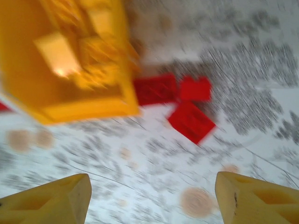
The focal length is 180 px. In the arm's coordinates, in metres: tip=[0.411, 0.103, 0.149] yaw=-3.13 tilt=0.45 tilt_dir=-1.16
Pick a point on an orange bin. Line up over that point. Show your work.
Orange bin: pixel (70, 93)
Going straight down, the gripper lands at: (171, 137)
Error right in the image ≈ -0.127 m
Error up in the image ≈ 0.056 m
Image right, in the arm's axes = (cos(yaw), sin(yaw)) = (cos(-3.13), sin(-3.13)) = (-1.000, -0.012)
Image up, in the arm's axes = (-sin(yaw), cos(yaw)) = (0.012, -1.000)
Move = error right × image right + error up × image up = -0.127 × (-1.000, -0.012) + 0.056 × (0.012, -1.000) = (0.128, -0.054) m
Goal = tip + move = (0.411, 0.103) + (0.128, -0.054) = (0.539, 0.049) m
Length of the move = √(0.128² + (-0.054)²) = 0.139 m
Lined up before the move (within 0.02 m)? 0.139 ≥ 0.02, so no
